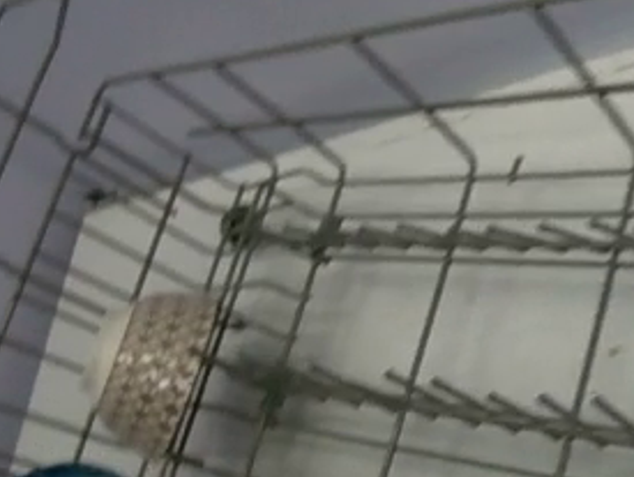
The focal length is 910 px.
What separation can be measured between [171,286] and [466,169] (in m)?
0.235

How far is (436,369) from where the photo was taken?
474 millimetres

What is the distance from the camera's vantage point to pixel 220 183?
0.647 metres

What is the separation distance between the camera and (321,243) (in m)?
0.553

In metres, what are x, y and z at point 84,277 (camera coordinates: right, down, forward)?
(-0.172, 0.031, 0.701)

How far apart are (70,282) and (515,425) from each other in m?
0.414

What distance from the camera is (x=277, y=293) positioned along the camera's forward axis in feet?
1.897

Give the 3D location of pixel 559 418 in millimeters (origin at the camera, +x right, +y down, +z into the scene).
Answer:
(114, 84, 413)

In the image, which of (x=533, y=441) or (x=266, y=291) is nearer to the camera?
(x=533, y=441)

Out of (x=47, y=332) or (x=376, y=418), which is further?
(x=47, y=332)

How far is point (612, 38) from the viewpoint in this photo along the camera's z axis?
19.40 inches

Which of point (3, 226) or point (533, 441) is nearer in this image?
point (533, 441)

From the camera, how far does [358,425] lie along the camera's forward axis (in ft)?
1.608

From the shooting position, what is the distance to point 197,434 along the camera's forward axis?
562mm

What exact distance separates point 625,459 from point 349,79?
31.8 centimetres

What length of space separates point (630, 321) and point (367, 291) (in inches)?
6.43

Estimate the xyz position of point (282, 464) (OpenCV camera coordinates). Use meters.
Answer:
(-0.020, 0.129, 0.511)

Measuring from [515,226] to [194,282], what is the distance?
0.787 feet

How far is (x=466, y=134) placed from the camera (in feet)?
1.739

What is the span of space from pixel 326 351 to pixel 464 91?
17.6 cm

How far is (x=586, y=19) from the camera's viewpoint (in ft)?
1.654
